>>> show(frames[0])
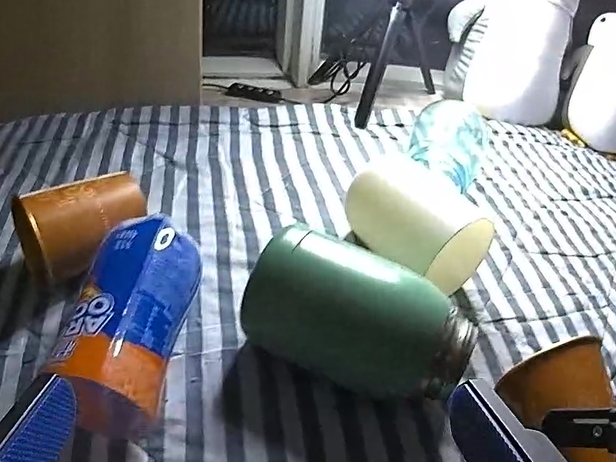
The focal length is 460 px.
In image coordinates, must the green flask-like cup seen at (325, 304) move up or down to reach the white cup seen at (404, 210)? up
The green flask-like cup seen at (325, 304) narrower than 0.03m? no
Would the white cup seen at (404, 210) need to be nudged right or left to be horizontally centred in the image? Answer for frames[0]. left
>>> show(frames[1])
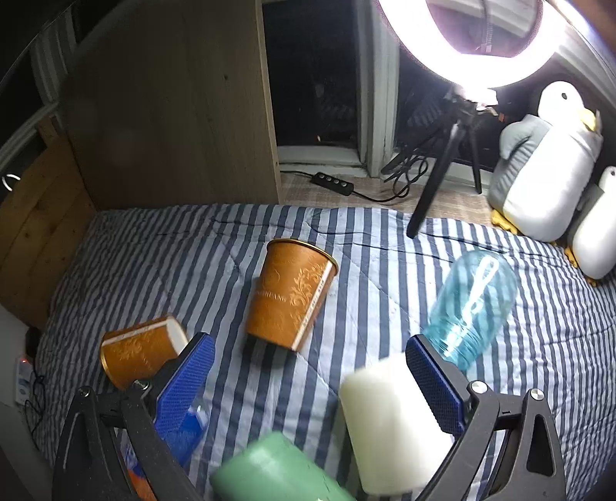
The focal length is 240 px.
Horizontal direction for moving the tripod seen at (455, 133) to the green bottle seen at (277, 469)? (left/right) left
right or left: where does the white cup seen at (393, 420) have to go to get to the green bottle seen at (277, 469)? left
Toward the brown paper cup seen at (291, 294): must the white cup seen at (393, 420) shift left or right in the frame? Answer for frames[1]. left
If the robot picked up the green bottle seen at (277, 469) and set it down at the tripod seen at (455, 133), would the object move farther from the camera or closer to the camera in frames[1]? farther
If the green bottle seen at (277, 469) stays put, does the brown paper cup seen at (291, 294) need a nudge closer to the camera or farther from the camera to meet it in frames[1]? closer
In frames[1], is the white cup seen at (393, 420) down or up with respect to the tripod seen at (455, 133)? down
